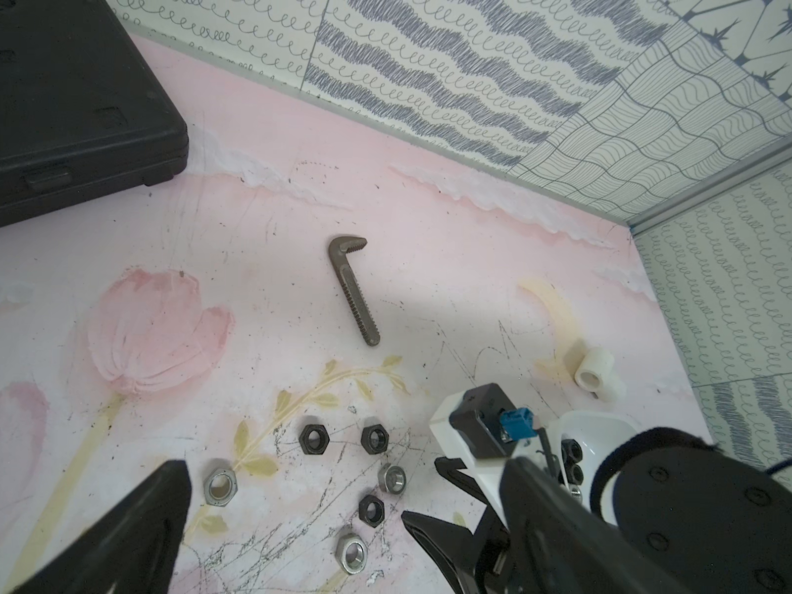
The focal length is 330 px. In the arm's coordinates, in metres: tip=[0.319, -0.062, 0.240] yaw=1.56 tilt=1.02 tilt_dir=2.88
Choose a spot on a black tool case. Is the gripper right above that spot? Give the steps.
Black tool case: pixel (30, 118)
Going straight down, the gripper lands at: (243, 482)
Error right in the image ≈ -0.219 m
Error up in the image ≈ 0.248 m
Image right, in the arm's axes = (cos(yaw), sin(yaw)) = (cos(1.56), sin(1.56)) = (0.011, 1.000)
Image up, in the arm's axes = (-sin(yaw), cos(yaw)) = (-1.000, 0.011)
Move = error right × image right + error up × image up = -0.219 × (0.011, 1.000) + 0.248 × (-1.000, 0.011) = (-0.250, -0.216) m
Target = tip + move = (0.319, -0.062) + (-0.250, -0.216) = (0.069, -0.278) m
Distance to move = √((-0.250)² + (-0.216)²) = 0.330 m
Lined up (within 0.02 m)? 0.330 ≥ 0.02, so no
